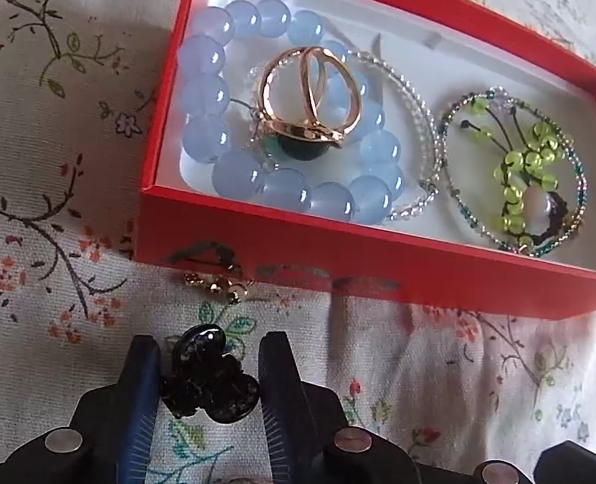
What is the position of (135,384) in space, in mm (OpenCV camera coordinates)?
(-34, 31, 95)

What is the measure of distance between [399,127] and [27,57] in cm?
12.4

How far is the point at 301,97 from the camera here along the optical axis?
12.4 cm

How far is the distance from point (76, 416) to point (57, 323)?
0.042m

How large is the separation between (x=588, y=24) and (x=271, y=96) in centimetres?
41.2

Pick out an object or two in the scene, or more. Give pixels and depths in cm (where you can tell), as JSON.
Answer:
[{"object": "clear bead strand", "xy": [421, 130]}, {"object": "gold ring", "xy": [310, 104]}, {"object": "blue bead bracelet", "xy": [215, 143]}, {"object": "wire tree pendant", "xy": [519, 176]}, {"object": "gold trinket", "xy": [221, 287], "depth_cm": 14.4}, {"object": "red box", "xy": [378, 281], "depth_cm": 13.9}]

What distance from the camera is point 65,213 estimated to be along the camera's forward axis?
0.416 feet

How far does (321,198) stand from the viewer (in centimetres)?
10.9

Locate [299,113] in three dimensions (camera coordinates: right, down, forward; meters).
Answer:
(0.001, -0.033, 0.123)

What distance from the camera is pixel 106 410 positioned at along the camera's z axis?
86 millimetres

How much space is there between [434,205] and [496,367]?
0.245 ft

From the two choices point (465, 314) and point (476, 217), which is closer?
point (476, 217)

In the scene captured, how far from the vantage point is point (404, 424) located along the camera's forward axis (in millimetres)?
155

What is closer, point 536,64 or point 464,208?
point 464,208

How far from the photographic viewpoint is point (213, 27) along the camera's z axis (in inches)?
4.53

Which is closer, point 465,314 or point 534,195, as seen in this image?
point 534,195

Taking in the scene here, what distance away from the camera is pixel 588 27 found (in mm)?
364

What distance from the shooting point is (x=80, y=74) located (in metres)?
0.142
